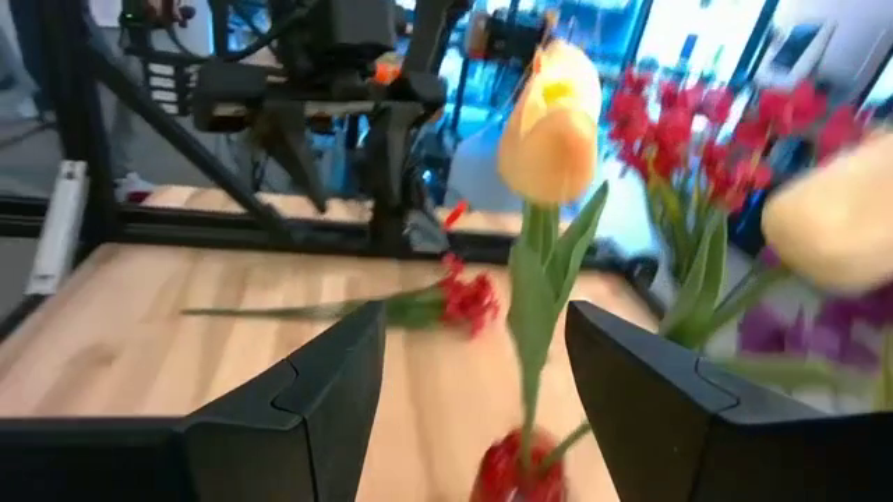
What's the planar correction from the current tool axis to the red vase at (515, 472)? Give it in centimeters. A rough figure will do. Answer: Move 3 cm right and 14 cm down.
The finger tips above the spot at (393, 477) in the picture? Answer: Yes.
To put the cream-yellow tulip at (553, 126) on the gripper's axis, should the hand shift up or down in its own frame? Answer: Shift up.
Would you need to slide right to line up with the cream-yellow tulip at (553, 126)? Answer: Yes.
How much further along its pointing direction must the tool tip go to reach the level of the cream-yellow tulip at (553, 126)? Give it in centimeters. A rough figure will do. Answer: Roughly 4 cm ahead of the tips.
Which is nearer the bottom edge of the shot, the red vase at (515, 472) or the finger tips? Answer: The red vase at (515, 472) is closer to the bottom edge than the finger tips.
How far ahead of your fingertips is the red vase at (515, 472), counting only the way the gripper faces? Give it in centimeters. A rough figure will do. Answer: The red vase at (515, 472) is 9 cm ahead.
